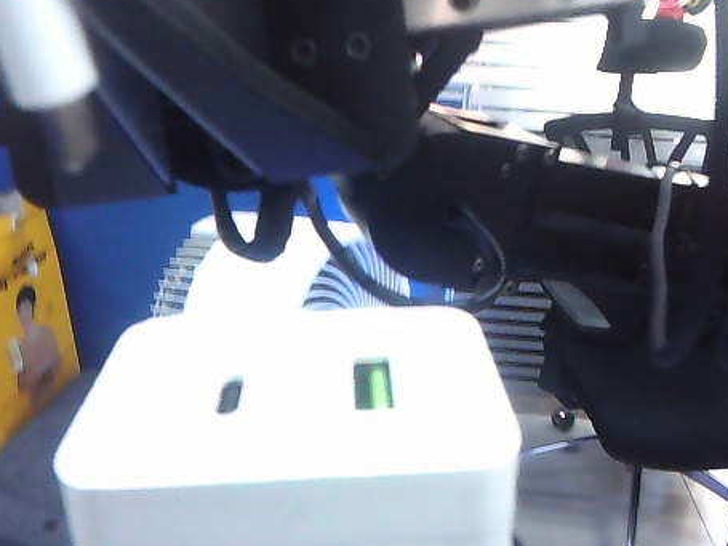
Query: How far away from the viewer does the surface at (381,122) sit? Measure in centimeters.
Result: 13.8cm.
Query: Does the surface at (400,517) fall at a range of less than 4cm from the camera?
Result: No.
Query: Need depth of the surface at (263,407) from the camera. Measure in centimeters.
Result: 7.8cm.
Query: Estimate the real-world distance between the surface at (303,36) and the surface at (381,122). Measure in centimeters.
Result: 2.2cm.
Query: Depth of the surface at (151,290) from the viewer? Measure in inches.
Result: 33.7in.
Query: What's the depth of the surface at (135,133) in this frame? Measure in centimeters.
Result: 11.7cm.
